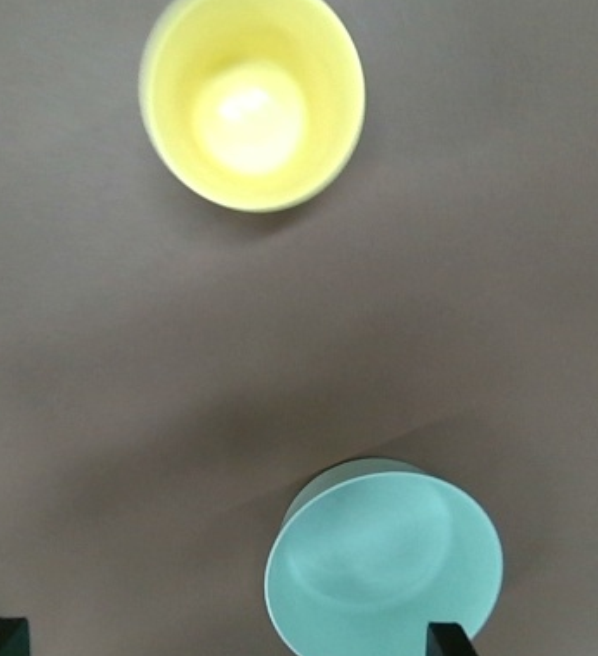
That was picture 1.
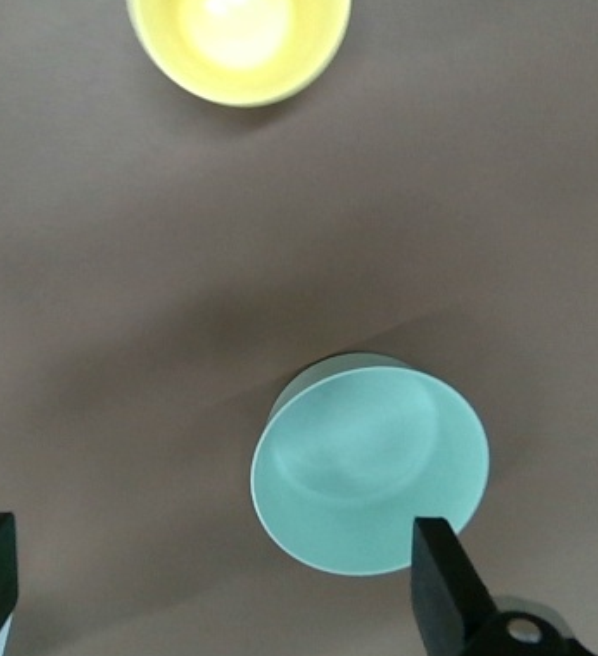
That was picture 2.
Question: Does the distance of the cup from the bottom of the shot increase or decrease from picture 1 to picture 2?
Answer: Increase

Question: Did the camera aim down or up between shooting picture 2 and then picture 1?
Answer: Up

